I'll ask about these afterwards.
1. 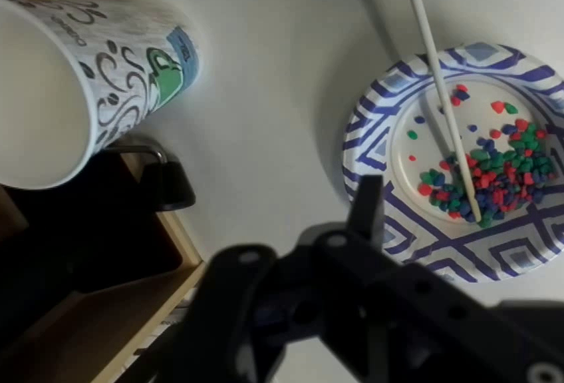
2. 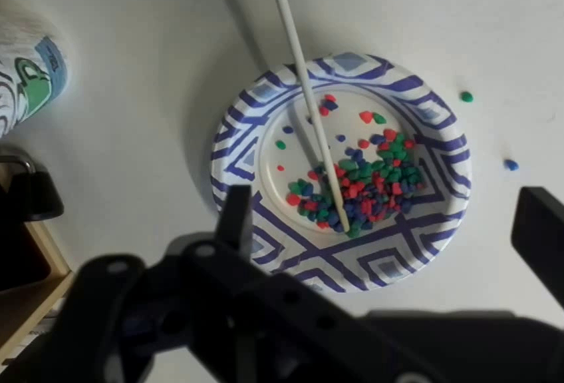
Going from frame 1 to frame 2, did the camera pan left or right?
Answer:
right
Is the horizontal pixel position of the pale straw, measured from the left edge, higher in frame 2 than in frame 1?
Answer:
no
